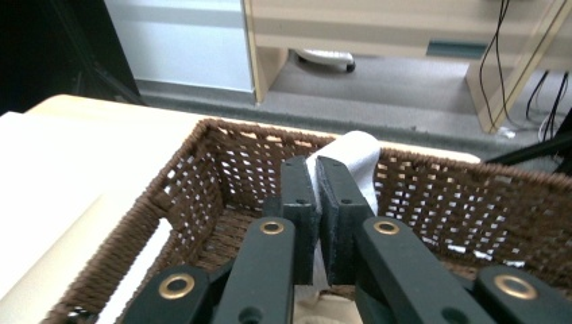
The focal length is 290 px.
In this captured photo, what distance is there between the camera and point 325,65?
6.163 ft

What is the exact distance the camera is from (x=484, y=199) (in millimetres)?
233

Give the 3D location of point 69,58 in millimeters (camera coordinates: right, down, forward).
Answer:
(-968, -468, 1305)

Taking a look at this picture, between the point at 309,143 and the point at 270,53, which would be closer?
the point at 309,143

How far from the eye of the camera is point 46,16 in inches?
46.65

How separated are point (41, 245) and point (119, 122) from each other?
0.847ft

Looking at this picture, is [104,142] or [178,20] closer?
[104,142]

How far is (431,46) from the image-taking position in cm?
119.0

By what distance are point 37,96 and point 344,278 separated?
161.0 cm

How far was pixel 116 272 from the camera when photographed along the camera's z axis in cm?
18.2

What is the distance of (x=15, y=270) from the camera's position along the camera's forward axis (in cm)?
29.4

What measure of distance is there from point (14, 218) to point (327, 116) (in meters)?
1.30

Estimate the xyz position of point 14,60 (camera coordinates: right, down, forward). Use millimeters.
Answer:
(-1043, -396, 1122)

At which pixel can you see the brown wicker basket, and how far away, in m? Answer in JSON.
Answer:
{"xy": [203, 169], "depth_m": 0.271}

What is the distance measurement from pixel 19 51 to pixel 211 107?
0.79 m

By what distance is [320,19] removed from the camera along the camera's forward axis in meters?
1.26

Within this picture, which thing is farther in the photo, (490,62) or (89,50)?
(89,50)

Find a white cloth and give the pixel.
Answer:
(356, 158)

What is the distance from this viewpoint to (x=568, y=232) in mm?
228
